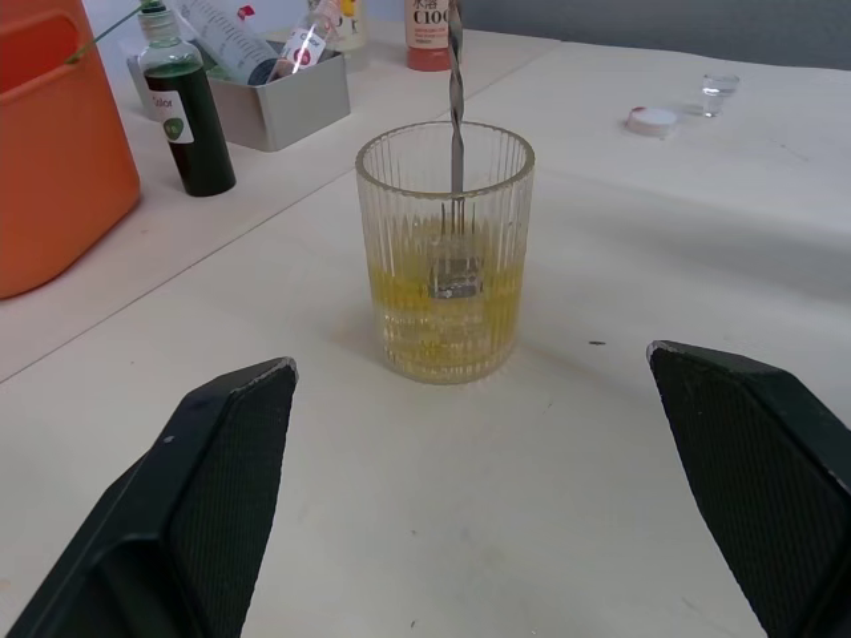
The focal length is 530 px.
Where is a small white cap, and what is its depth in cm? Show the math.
Location: (654, 122)
Edge pixels: (630, 118), (674, 125)
Apparent size = √((674 − 630)² + (125 − 118)²) = 45 px
Real size ≈ 3.5 cm
Distance = focal length × real size / apparent size = 530 × 3.5 / 45 = 41.2 cm
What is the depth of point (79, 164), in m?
0.308
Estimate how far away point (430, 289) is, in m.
0.199
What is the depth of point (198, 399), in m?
0.074
